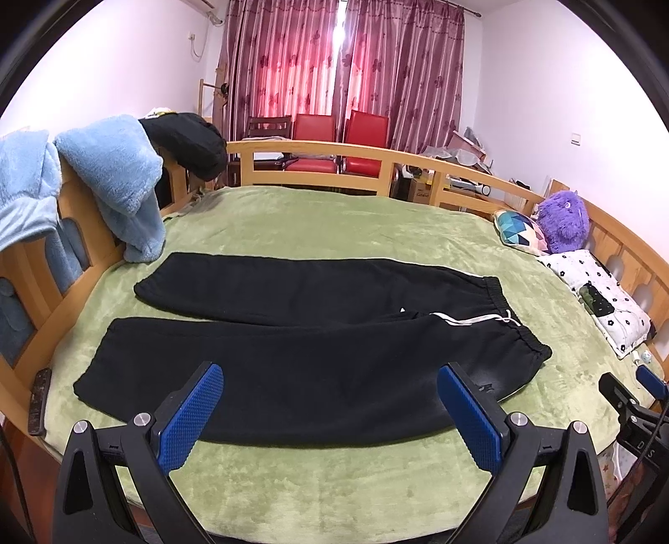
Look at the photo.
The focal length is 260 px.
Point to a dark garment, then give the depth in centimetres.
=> (x=188, y=140), 66 centimetres
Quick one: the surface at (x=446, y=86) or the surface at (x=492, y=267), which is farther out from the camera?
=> surface at (x=446, y=86)
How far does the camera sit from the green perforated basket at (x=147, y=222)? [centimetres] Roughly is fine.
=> no green perforated basket in this image
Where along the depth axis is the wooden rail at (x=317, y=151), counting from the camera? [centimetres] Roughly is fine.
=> 103
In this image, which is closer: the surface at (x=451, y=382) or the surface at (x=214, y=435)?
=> surface at (x=451, y=382)
